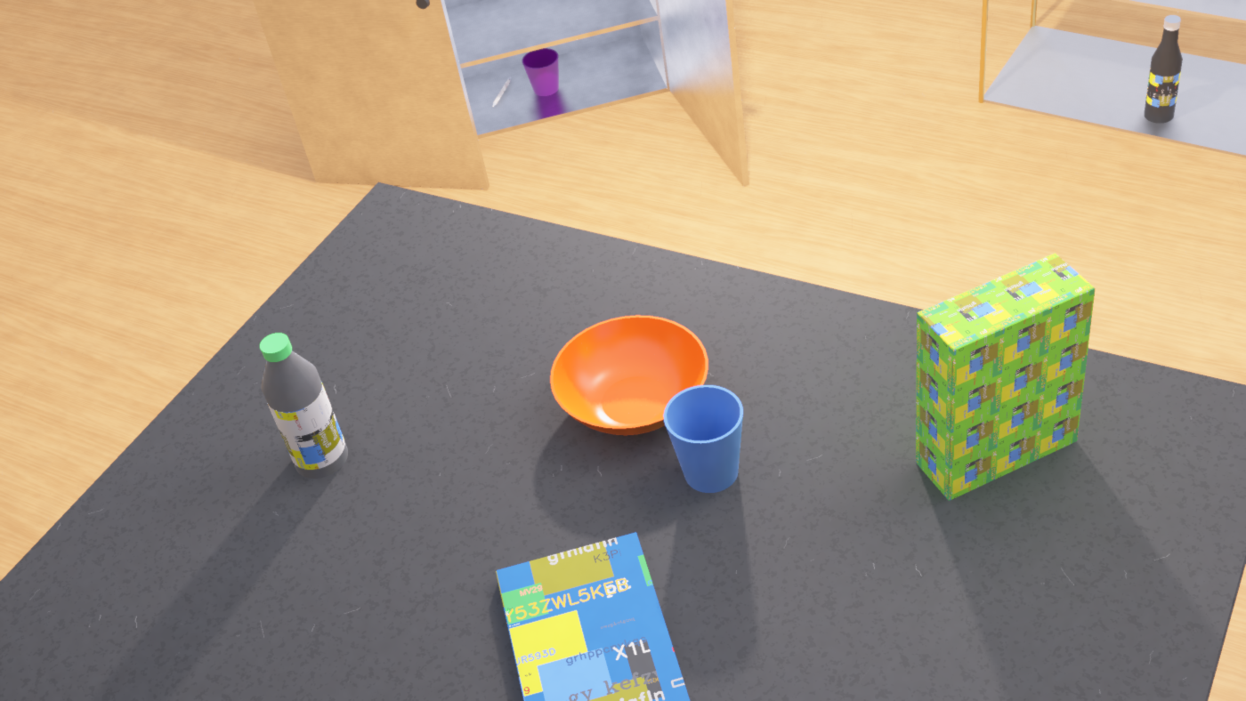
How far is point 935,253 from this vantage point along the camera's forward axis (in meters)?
2.866

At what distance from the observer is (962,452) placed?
4.700ft

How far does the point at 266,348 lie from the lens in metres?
1.509

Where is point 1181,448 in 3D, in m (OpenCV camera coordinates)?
(0.565, 0.100, 1.484)

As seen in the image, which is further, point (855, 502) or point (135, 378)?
point (135, 378)

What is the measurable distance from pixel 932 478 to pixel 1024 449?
0.096 m

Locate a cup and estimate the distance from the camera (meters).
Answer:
(701, 423), 1.537 meters

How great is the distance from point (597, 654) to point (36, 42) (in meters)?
3.211

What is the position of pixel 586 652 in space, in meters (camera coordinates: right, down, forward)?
(-0.035, 0.285, 1.382)

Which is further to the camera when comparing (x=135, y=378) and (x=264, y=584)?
(x=135, y=378)

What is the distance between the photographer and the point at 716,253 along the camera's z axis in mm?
2955

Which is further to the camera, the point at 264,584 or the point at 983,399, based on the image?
the point at 264,584

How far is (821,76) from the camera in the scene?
3.349 m

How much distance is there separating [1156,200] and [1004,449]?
1630mm

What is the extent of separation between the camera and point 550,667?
1375 millimetres

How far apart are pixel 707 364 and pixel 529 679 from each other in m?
0.406

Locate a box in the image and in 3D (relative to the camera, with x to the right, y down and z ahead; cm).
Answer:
(1001, 374), at (35.7, 2.3, 138.3)

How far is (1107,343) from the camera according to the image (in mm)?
2632

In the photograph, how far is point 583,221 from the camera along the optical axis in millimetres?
3084
